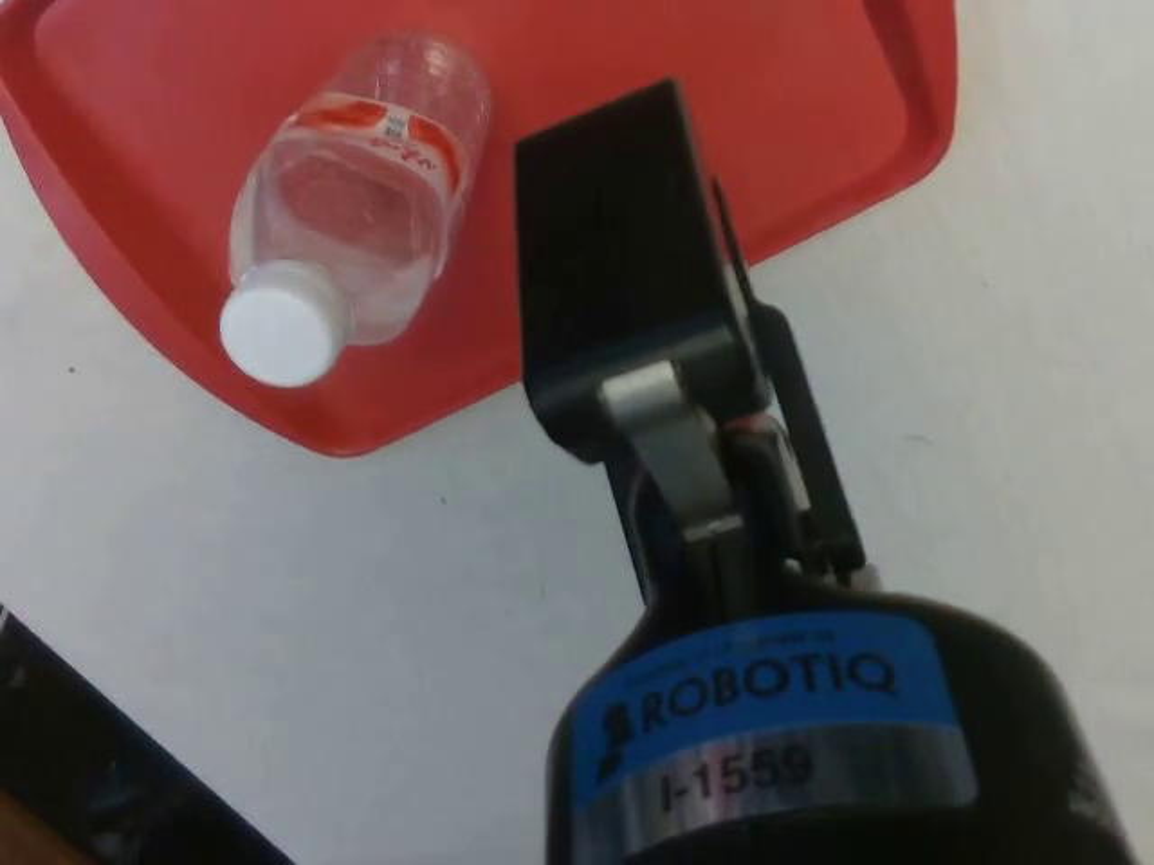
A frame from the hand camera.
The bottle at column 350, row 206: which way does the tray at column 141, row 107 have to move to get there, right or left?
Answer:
Right.
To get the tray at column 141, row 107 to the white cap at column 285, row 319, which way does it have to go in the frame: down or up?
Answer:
Down.
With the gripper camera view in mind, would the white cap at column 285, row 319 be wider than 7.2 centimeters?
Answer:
No.
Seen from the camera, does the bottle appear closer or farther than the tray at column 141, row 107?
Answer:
Closer.
